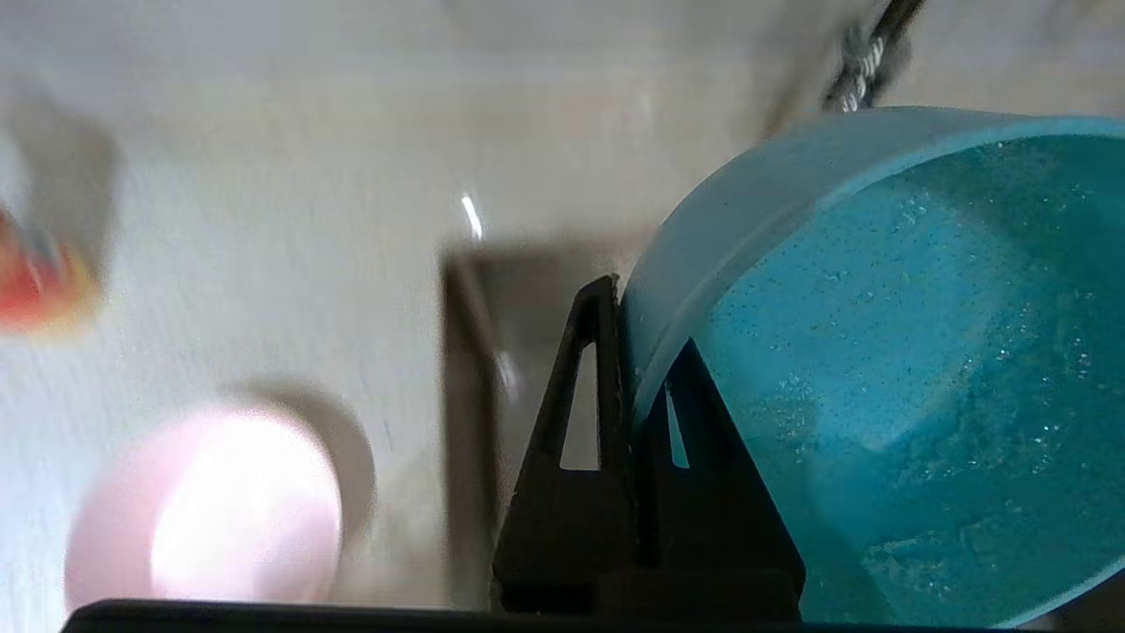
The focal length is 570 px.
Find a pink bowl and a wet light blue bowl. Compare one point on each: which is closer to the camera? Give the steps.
Pink bowl: pixel (206, 515), depth: about 32.6 cm
Wet light blue bowl: pixel (888, 368), depth: about 16.2 cm
Depths: 16.2 < 32.6
Answer: wet light blue bowl
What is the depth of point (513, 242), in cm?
40.9
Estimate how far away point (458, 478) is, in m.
0.346
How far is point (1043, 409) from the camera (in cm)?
14.6
